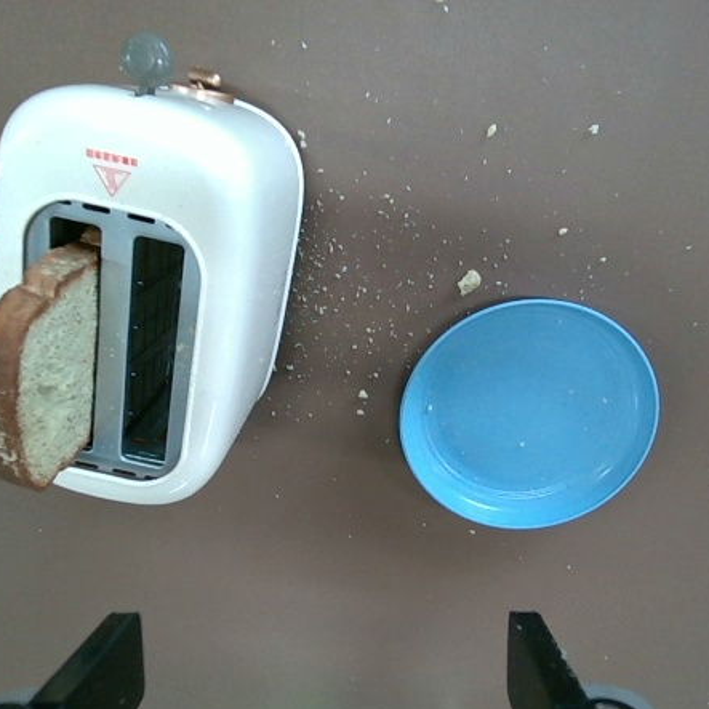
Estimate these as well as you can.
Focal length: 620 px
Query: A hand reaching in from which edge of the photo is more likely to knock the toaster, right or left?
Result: Left.
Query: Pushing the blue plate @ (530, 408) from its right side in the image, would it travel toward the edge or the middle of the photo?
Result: The middle.
